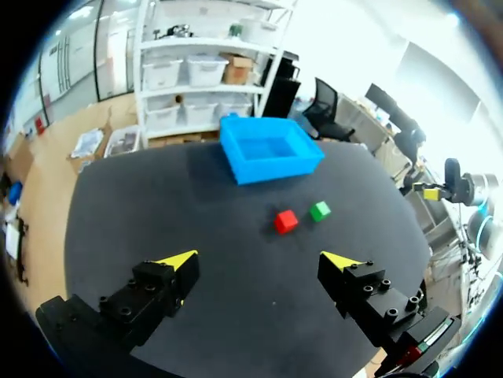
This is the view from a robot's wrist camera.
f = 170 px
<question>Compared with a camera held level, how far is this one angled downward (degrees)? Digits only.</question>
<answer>50</answer>
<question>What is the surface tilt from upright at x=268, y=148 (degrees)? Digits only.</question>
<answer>88</answer>
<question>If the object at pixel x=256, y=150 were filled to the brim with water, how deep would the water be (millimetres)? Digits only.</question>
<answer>66</answer>
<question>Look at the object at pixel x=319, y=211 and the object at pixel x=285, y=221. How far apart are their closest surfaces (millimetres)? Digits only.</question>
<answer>61</answer>
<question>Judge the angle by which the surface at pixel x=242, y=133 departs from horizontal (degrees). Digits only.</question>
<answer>85</answer>
